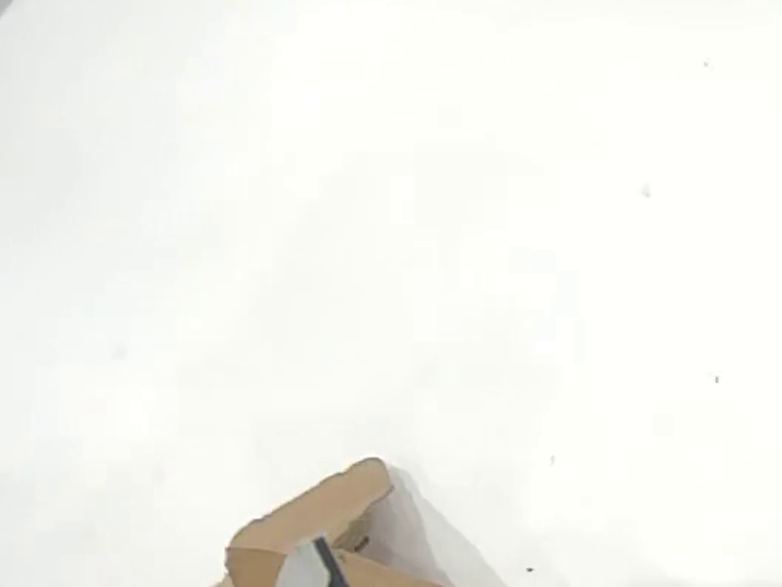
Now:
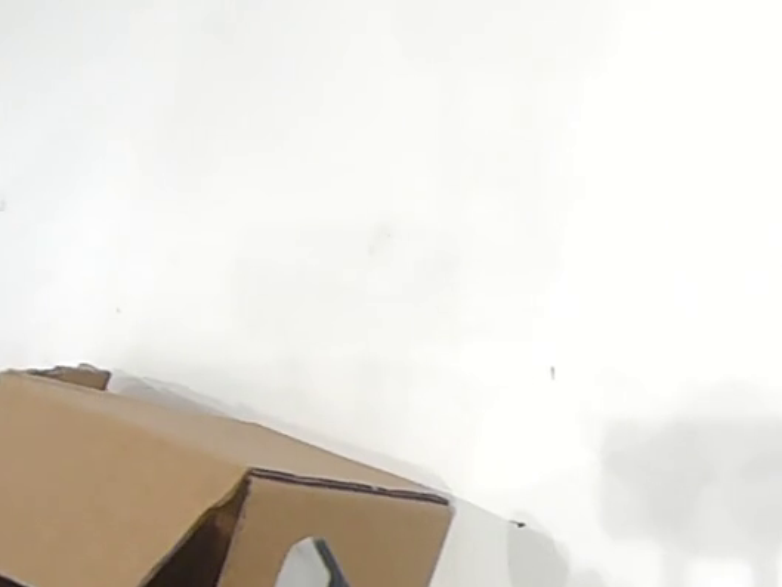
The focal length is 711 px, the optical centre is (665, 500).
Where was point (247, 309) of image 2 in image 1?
[316, 425]
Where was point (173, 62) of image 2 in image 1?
[261, 255]
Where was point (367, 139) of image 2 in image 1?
[408, 306]
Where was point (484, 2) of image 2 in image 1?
[492, 215]
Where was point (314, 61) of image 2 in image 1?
[369, 254]
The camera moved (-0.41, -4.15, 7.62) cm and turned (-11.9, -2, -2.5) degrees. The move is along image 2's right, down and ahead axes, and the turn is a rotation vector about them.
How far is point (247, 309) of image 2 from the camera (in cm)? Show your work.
Match in image 1: (316, 425)
Lens distortion: too large to triangulate
Estimated depth: about 23.4 cm
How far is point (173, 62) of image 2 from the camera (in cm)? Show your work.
Match in image 1: (261, 255)
Lens distortion: too large to triangulate
Estimated depth: about 25.0 cm
